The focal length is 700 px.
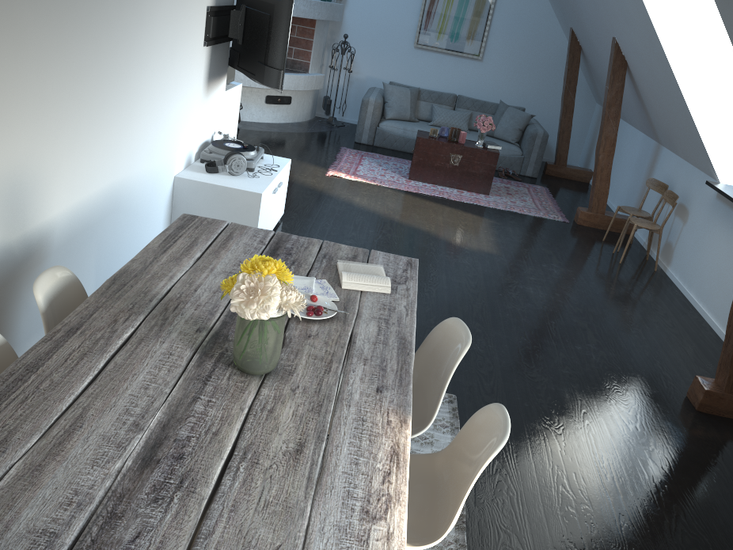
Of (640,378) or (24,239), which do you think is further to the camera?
(640,378)

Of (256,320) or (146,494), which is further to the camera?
(256,320)

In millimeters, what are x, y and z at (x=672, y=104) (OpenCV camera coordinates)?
(2576, -1440, 5909)

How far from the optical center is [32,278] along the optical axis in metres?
3.04

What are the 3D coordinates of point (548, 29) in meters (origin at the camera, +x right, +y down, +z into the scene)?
(2.49, -3.36, 9.62)

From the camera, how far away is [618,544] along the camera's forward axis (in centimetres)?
289

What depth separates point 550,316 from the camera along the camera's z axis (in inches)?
196

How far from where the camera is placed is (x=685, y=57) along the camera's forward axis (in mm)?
5363

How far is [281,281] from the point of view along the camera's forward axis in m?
2.03

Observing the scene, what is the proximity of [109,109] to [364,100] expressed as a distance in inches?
226

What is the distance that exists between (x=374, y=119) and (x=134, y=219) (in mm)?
5339

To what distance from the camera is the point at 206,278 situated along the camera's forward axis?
2.68 m

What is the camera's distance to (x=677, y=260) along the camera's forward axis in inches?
244

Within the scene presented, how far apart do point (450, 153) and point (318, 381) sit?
5884mm

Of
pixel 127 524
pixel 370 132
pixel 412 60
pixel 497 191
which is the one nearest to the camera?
pixel 127 524

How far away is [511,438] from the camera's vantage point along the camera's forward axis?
3475 millimetres

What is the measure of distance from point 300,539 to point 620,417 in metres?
2.78

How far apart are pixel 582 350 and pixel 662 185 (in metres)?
2.88

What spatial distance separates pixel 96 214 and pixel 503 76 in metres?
7.55

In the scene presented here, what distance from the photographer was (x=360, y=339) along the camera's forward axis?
8.05 feet

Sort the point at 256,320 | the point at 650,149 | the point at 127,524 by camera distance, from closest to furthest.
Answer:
the point at 127,524 < the point at 256,320 < the point at 650,149

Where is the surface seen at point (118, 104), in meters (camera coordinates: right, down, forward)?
(-1.26, -0.87, 3.58)

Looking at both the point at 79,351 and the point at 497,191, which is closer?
the point at 79,351
